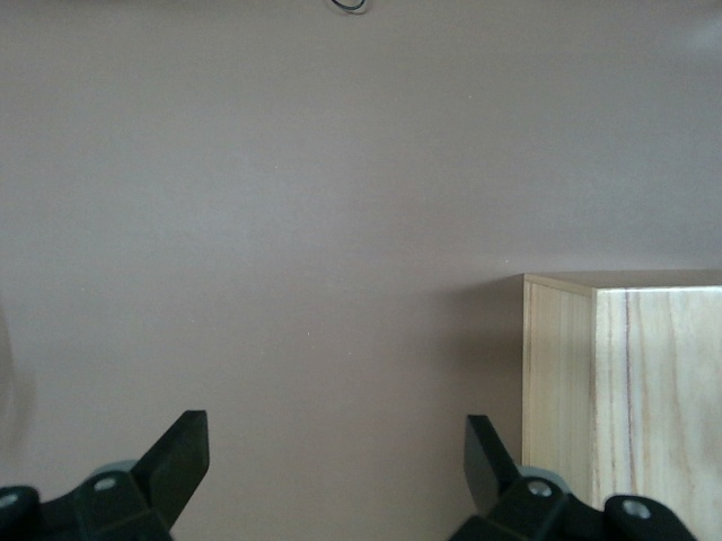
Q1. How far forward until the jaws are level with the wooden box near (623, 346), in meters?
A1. 0.250m

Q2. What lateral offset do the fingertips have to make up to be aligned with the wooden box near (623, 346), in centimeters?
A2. 25.7cm right

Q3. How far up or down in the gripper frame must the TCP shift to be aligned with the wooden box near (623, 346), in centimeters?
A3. 2.8cm down

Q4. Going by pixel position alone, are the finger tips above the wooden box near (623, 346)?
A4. no

